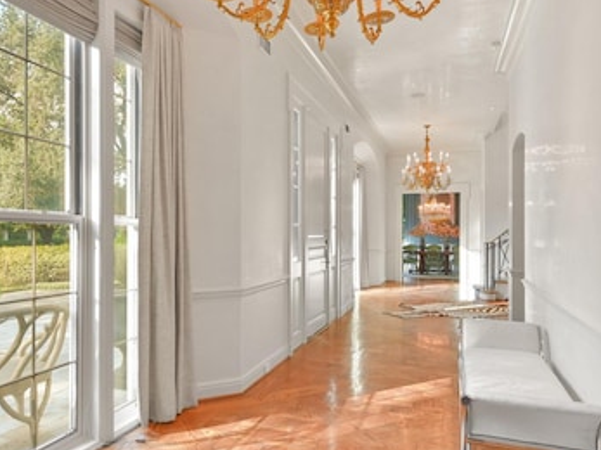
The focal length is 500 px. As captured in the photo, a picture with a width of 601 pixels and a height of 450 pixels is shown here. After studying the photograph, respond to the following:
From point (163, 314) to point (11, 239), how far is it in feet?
3.58

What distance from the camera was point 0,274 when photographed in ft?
7.65

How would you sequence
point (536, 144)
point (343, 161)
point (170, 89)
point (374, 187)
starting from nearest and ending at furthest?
point (170, 89), point (536, 144), point (343, 161), point (374, 187)

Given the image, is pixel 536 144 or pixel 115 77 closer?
pixel 115 77

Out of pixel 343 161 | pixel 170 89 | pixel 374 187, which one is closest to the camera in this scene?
pixel 170 89

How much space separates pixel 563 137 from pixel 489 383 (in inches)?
60.5

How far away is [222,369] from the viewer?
3787 millimetres

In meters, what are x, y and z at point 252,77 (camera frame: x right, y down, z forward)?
(-0.40, -1.20, 4.05)

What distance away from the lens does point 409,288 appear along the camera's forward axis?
1152cm

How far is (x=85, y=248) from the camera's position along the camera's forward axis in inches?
112

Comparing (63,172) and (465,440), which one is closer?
(465,440)

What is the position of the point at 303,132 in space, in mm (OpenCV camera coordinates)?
(32, -1006, 5457)

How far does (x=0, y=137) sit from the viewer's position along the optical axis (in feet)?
7.70

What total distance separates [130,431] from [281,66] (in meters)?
3.33

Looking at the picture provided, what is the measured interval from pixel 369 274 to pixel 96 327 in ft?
30.2

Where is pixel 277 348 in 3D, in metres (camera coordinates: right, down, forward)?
(-0.22, 1.17, 4.71)

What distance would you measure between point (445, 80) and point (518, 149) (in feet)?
6.05

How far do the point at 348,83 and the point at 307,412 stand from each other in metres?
4.77

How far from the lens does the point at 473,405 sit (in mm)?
2178

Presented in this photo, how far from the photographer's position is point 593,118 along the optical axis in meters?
2.46

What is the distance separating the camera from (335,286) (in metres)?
7.10

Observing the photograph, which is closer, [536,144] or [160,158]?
[160,158]

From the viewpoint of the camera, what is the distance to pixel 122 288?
3229 millimetres
